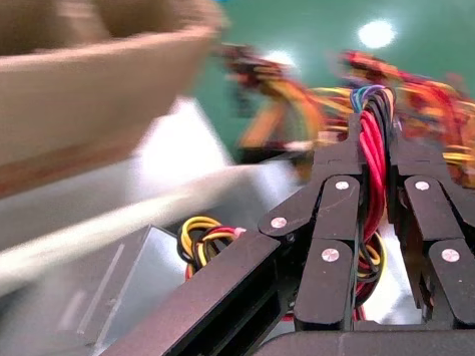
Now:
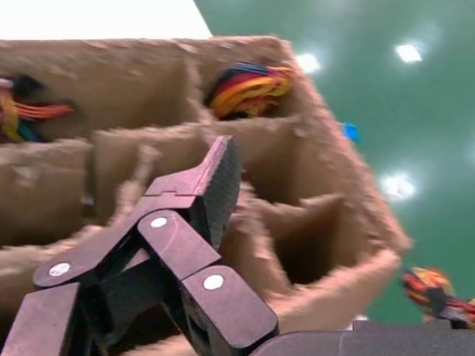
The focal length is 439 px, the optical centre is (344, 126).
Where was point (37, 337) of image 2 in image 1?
on the gripper
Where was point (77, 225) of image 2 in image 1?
out of view
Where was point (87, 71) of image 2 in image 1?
out of view
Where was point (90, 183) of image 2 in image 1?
out of view
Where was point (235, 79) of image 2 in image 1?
out of view
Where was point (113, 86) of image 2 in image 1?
out of view
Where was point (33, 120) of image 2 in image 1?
out of view
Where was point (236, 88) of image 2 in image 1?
out of view
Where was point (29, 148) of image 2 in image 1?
out of view
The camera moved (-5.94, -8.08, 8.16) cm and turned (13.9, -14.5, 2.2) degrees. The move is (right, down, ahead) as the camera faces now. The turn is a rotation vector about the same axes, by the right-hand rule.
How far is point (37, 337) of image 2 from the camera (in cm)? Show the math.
In image 1: it moves with the camera, so can't triangulate
Depth ≈ 7.2 cm
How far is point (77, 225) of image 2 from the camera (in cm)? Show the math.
In image 1: out of view, so can't triangulate
Depth ≈ 35.6 cm
